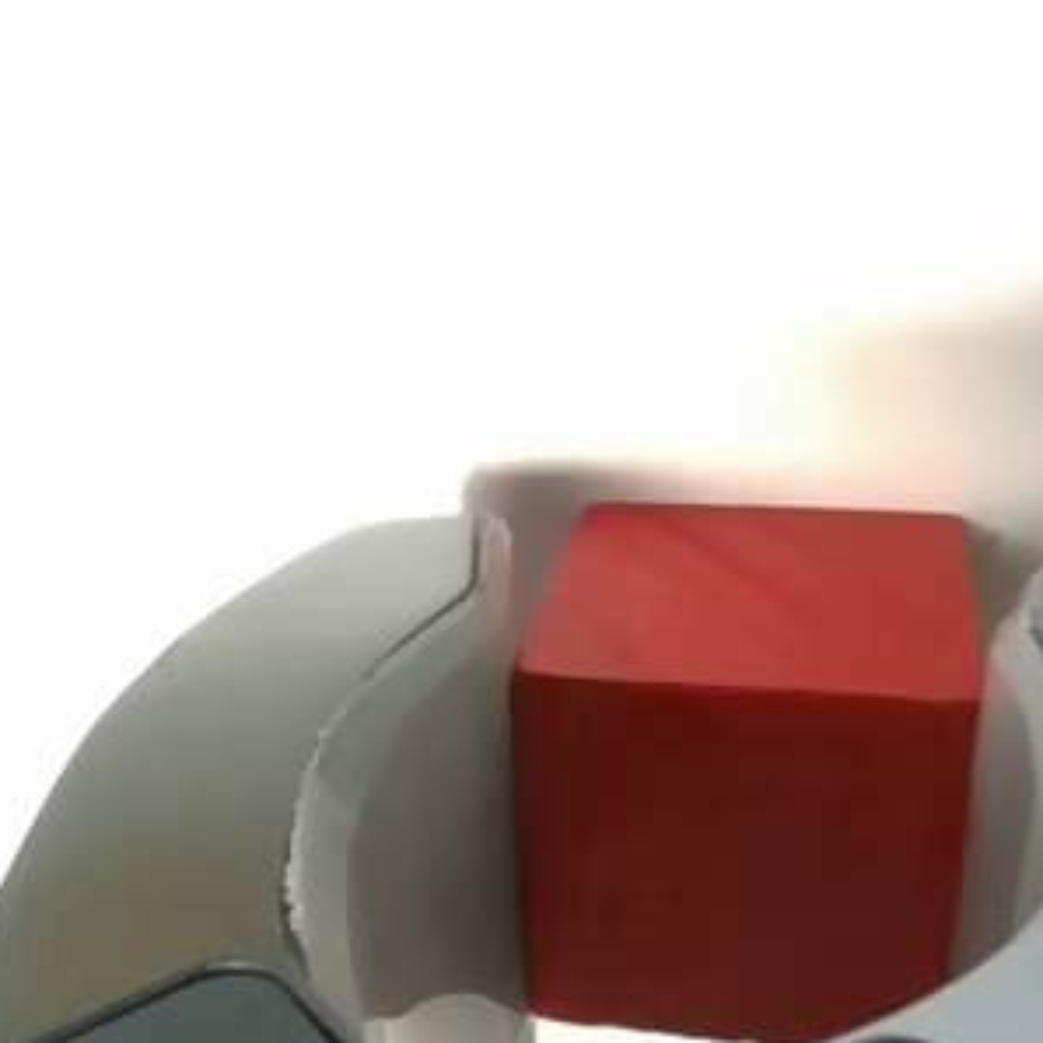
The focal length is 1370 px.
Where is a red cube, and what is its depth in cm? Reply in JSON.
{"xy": [747, 764], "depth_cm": 11.5}
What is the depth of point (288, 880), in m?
0.080
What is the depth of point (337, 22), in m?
0.134
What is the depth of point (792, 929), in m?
0.120
